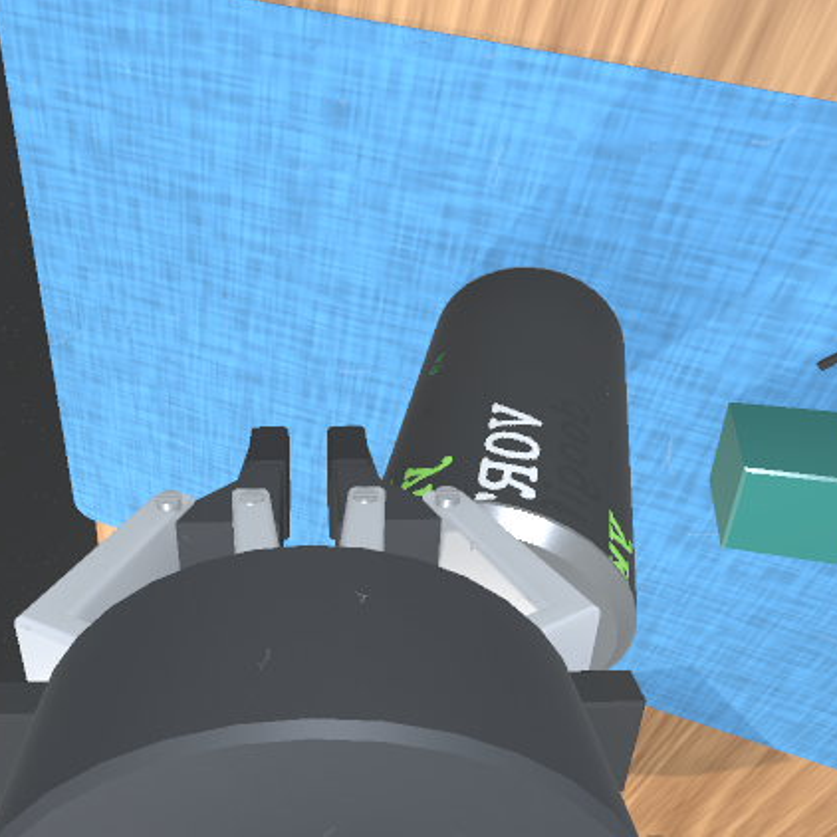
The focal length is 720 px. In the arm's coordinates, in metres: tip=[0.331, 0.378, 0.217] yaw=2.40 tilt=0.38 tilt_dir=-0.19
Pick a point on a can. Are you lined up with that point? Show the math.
Can: pixel (534, 431)
Where the gripper would land: (415, 242)
Error right in the image ~ 0.048 m
Error up in the image ~ -0.001 m
Image right, in the arm's axes = (cos(yaw), sin(yaw)) = (cos(2.40), sin(2.40)) = (-0.737, 0.675)
Image up, in the arm's axes = (-sin(yaw), cos(yaw)) = (-0.675, -0.737)
Move = error right * image right + error up * image up = 0.048 * (-0.737, 0.675) + (-0.001) * (-0.675, -0.737) = (-0.035, 0.033) m
Goal = tip + move = (0.331, 0.378) + (-0.035, 0.033) = (0.296, 0.411) m
Distance to move = sqrt((-0.035)**2 + 0.033**2) = 0.048 m
Lined up (within 0.02 m)? 0.048 >= 0.02, so no
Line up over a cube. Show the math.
Cube: pixel (792, 482)
Where the gripper would land: (415, 242)
Error right in the image ~ 0.129 m
Error up in the image ~ -0.045 m
Image right, in the arm's axes = (cos(yaw), sin(yaw)) = (cos(2.40), sin(2.40)) = (-0.737, 0.675)
Image up, in the arm's axes = (-sin(yaw), cos(yaw)) = (-0.675, -0.737)
Move = error right * image right + error up * image up = 0.129 * (-0.737, 0.675) + (-0.045) * (-0.675, -0.737) = (-0.065, 0.120) m
Goal = tip + move = (0.331, 0.378) + (-0.065, 0.120) = (0.266, 0.498) m
Distance to move = sqrt((-0.065)**2 + 0.120**2) = 0.136 m
Lined up before moving (within 0.02 m)? 0.136 >= 0.02, so no
